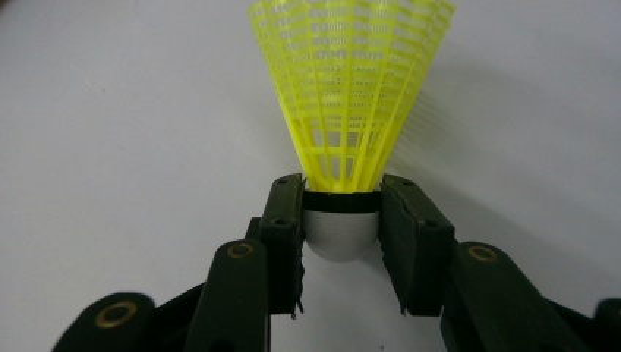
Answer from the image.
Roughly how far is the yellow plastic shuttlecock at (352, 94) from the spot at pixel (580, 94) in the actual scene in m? 0.104
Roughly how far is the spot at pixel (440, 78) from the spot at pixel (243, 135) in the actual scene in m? 0.088
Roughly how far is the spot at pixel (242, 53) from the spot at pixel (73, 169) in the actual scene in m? 0.106
